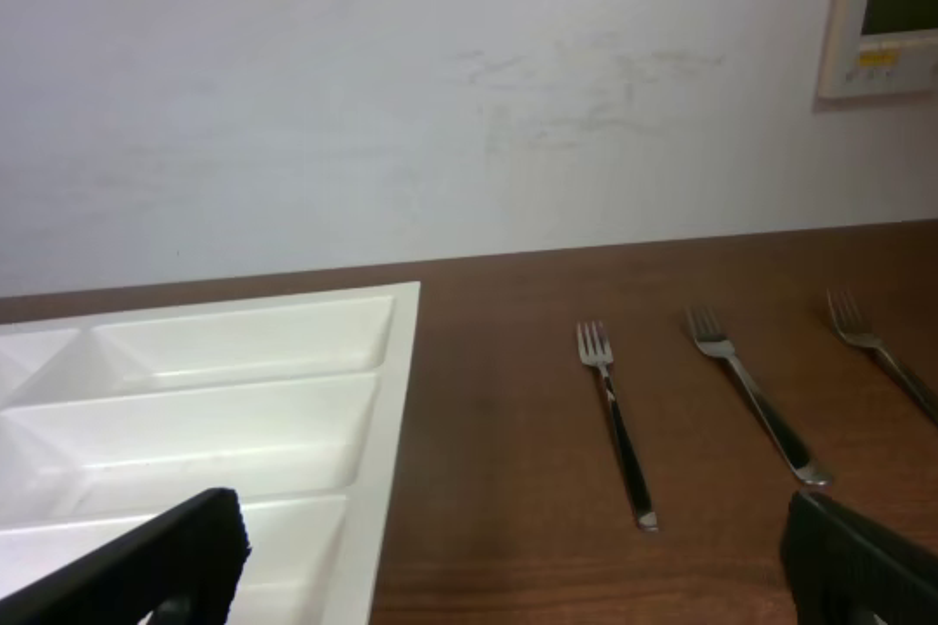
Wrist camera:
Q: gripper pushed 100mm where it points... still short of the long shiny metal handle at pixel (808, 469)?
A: Yes
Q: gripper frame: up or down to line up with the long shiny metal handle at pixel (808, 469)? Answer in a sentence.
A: In the gripper frame, the vertical direction toward the long shiny metal handle at pixel (808, 469) is down.
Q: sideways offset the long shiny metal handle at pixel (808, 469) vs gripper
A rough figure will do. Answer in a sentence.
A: Laterally, the long shiny metal handle at pixel (808, 469) lies away from the gripper tips by 172mm to the right.
